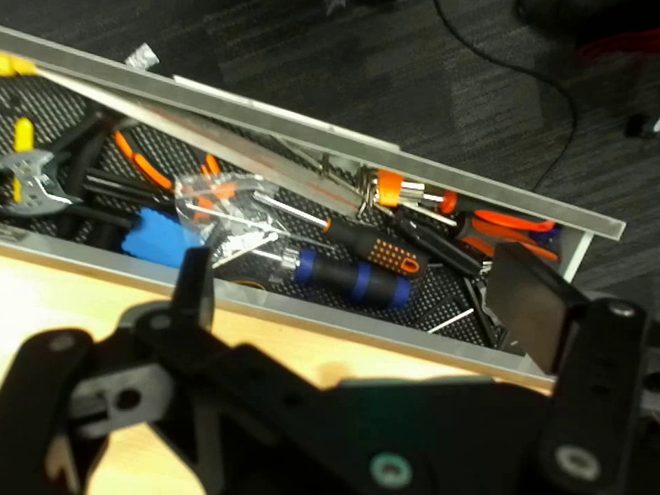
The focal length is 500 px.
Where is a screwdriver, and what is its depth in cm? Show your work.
Position in the image: (375, 287)
Endpoints: (279, 255), (408, 299)
Apparent span = sqrt((408 - 279)**2 + (299 - 255)**2) = 136 px
Actual span ~ 13.8 cm
Depth = focal length * actual span / apparent span = 500 * 13.8 / 136 = 50.7 cm
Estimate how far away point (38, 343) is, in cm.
10.0
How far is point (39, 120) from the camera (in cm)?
46.2
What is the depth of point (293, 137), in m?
0.452
